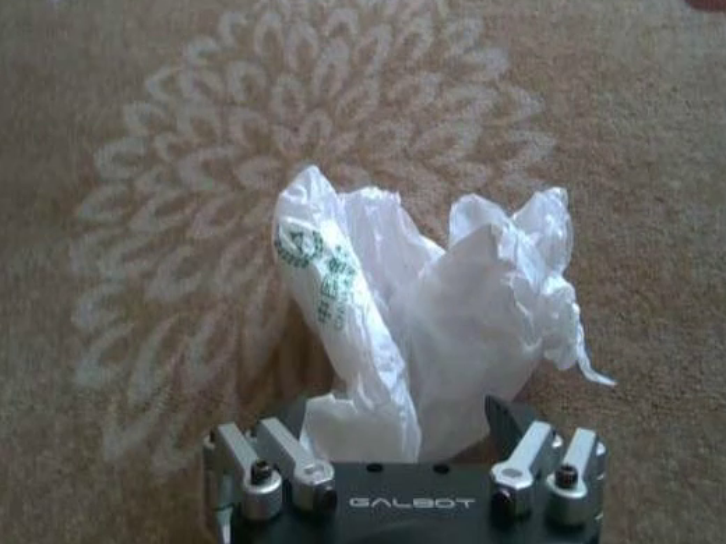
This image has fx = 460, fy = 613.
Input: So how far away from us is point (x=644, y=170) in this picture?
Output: about 0.364m
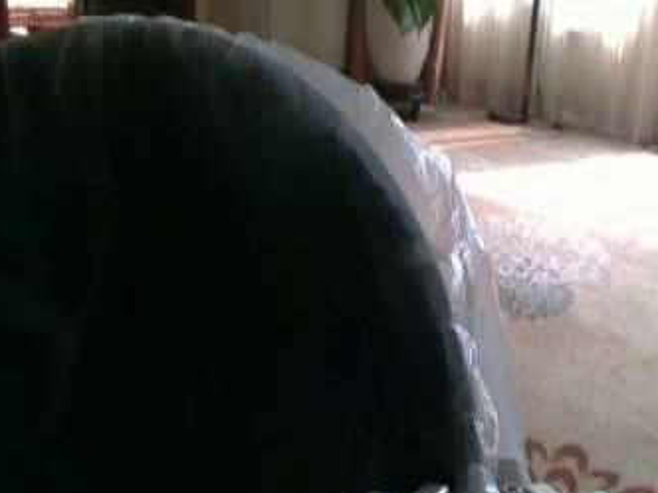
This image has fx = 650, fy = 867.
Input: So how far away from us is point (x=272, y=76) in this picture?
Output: about 0.210m
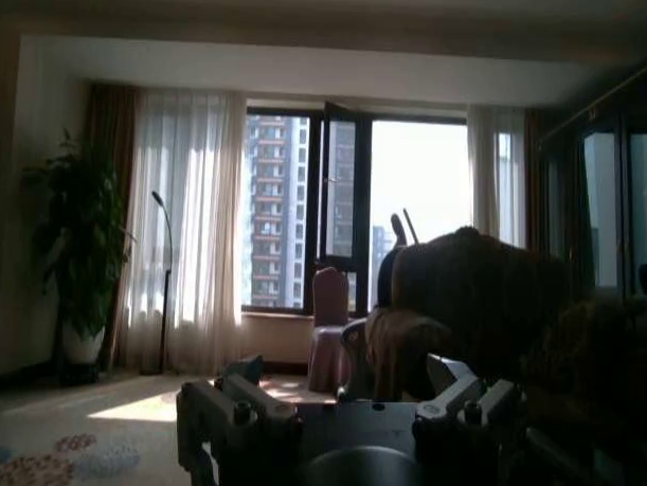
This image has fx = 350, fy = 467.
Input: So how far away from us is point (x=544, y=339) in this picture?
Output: about 1.649m
